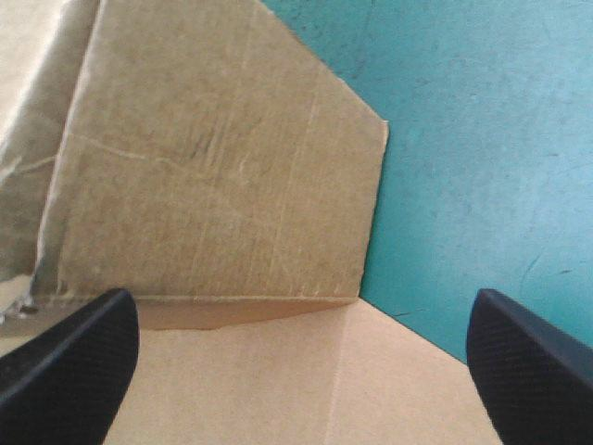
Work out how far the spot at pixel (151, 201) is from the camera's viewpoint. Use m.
~0.13 m.
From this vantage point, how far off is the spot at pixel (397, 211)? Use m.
~0.26 m.
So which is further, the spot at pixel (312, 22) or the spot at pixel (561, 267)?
The spot at pixel (312, 22).
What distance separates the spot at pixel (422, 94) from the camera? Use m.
~0.26 m.
